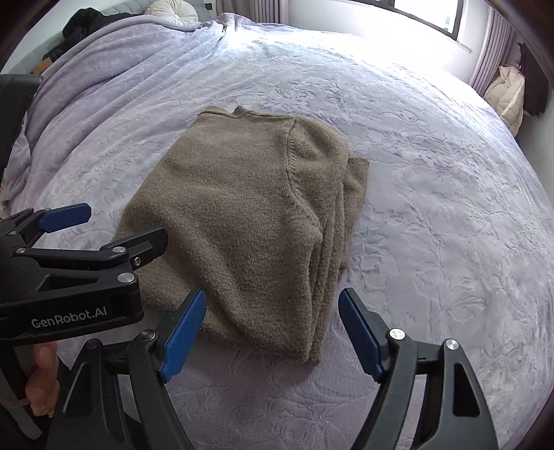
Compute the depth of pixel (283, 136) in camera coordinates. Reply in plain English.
I'd estimate 21.2 cm.

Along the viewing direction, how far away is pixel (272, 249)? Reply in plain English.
Roughly 14.2 cm from the viewpoint.

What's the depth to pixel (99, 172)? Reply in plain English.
Depth: 26.1 cm.

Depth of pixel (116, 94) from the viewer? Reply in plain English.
Close to 39.9 cm.

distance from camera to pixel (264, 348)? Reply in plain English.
Estimated at 11.2 cm.

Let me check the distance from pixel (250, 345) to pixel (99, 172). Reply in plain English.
Roughly 35.7 cm.

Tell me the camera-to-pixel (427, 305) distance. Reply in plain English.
Around 15.1 cm.

